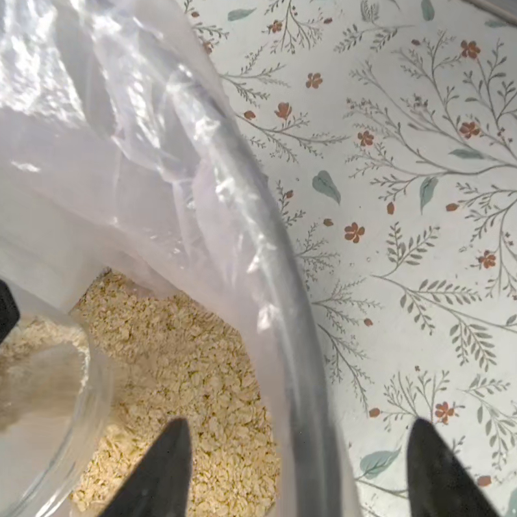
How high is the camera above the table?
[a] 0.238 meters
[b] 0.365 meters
[b] 0.365 meters
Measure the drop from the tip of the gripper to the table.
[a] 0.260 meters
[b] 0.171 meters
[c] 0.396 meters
[a] 0.260 meters
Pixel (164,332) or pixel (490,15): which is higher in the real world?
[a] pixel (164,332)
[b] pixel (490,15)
[a] pixel (164,332)
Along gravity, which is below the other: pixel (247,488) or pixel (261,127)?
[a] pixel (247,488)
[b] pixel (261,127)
[b] pixel (261,127)
